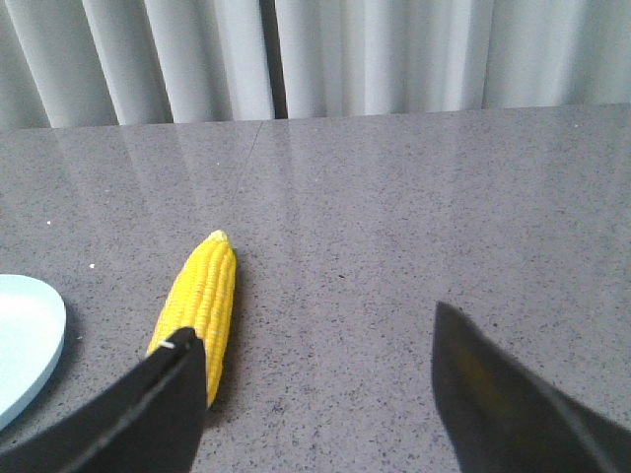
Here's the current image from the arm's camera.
Q1. The plate seen at 32,305 is where the corn has to end up. Which way does it move, left or right?
A1. left

Q2. After the gripper moves 6 in in its pointing direction, are the fingertips beyond the point level with the corn?
A2. no

Q3. moving the gripper 20 in forward: do the fingertips end up short of the plate seen at 32,305?
A3. no

